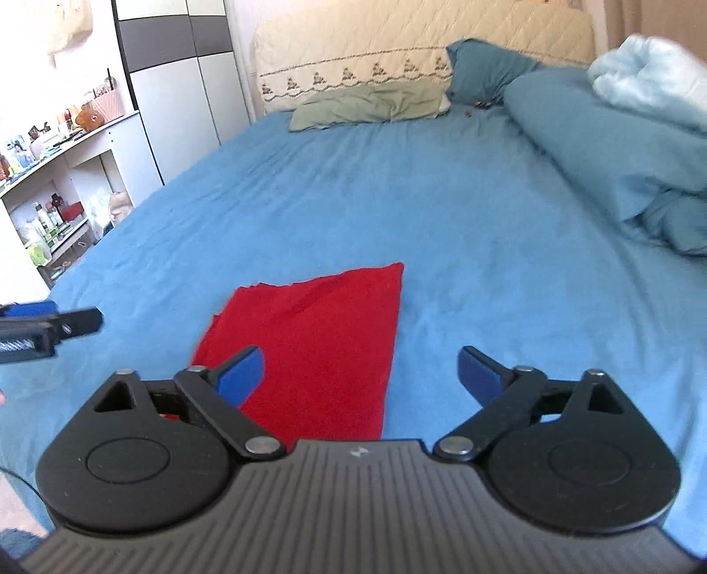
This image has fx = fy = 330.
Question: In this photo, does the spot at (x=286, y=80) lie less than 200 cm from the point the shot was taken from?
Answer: yes

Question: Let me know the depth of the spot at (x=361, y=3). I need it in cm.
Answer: Maybe 115.7 cm.

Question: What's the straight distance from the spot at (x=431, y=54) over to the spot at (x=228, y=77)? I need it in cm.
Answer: My estimate is 103.6 cm.

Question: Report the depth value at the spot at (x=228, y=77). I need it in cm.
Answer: Looks like 137.4 cm.

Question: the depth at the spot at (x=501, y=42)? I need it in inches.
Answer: Looks like 44.0 in.

